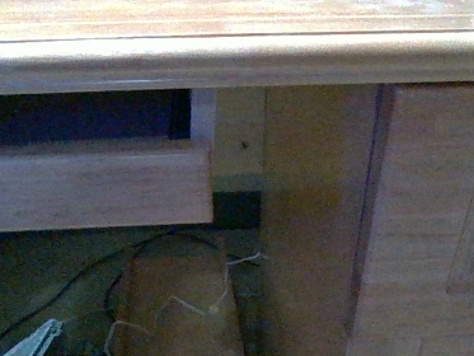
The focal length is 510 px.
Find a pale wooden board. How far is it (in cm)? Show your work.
Pixel: (103, 183)
Edge pixels: (12, 148), (16, 230)
Apparent size = √((16 − 12)² + (230 − 148)²) = 82 px
Actual size ≈ 4.9 cm
Depth = focal length × actual size / apparent size = 510 × 4.9 / 82 = 30.5 cm
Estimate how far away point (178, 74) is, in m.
0.262
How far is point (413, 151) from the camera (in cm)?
31.0
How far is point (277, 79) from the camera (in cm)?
27.2
